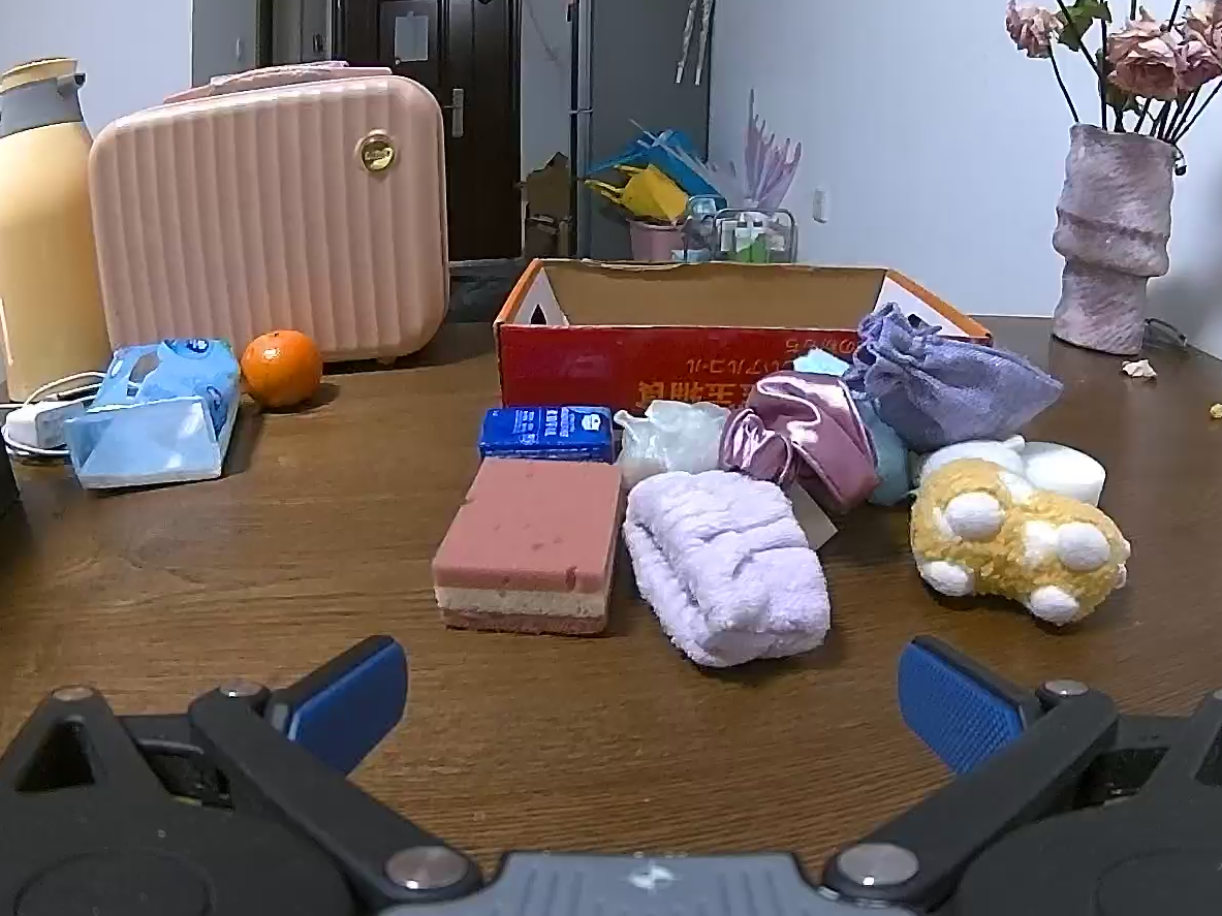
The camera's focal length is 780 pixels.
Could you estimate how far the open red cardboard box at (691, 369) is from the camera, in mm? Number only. 474
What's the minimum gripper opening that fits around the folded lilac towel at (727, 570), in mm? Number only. 70
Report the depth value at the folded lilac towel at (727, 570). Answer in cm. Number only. 27.3
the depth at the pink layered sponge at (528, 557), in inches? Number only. 11.7
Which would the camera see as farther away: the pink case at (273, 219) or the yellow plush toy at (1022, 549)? pink case
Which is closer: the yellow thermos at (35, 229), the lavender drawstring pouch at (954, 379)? lavender drawstring pouch
